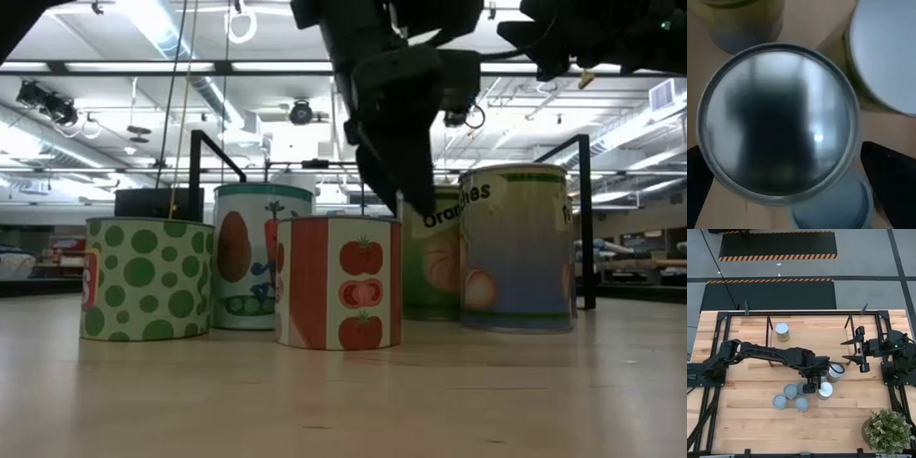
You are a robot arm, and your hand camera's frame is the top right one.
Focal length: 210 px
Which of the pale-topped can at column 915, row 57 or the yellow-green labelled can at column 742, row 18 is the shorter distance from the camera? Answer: pale-topped can
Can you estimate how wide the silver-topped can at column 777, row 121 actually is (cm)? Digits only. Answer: 6.1
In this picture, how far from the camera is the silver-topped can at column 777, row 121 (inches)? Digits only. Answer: 3.0
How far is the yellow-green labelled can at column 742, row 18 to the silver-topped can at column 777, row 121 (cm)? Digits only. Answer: 6.2
